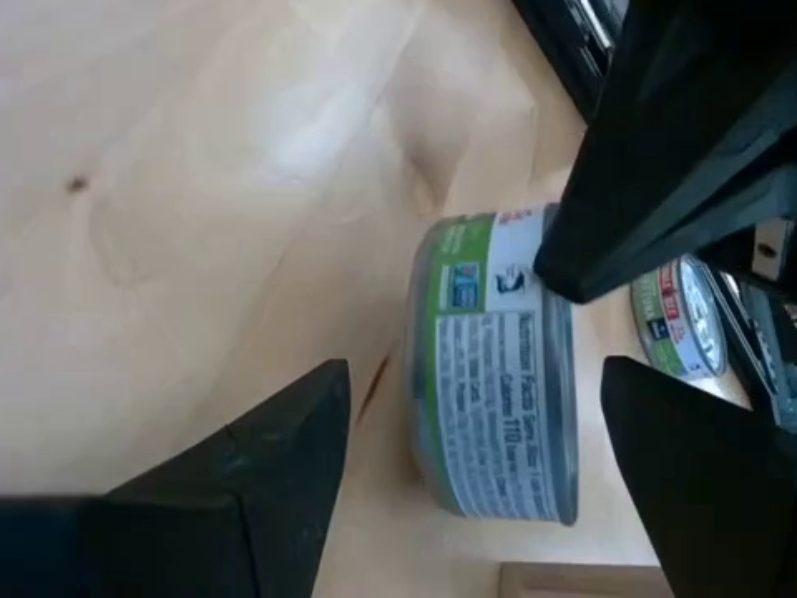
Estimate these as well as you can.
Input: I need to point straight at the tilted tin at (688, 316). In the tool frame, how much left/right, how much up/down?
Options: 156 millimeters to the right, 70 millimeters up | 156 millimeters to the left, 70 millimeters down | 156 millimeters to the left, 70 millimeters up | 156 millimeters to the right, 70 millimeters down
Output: 156 millimeters to the right, 70 millimeters down
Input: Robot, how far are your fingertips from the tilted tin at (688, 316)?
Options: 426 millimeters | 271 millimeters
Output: 271 millimeters
